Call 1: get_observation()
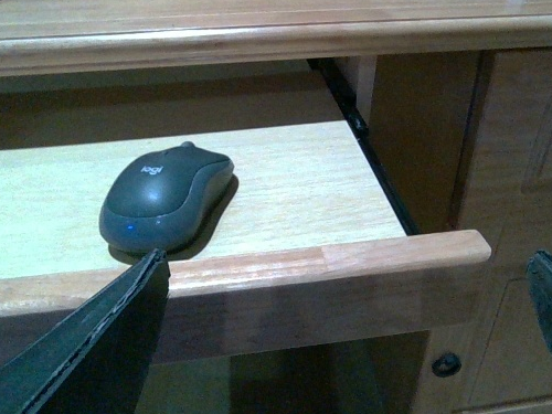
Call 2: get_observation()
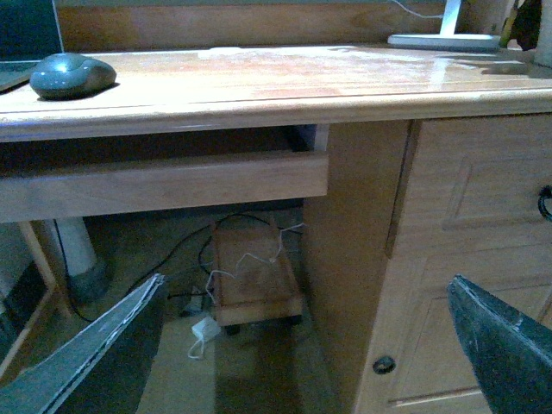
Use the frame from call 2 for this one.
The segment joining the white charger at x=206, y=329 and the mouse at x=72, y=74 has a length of 31.9 in.
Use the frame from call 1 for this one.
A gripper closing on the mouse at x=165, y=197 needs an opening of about 2.1 in.
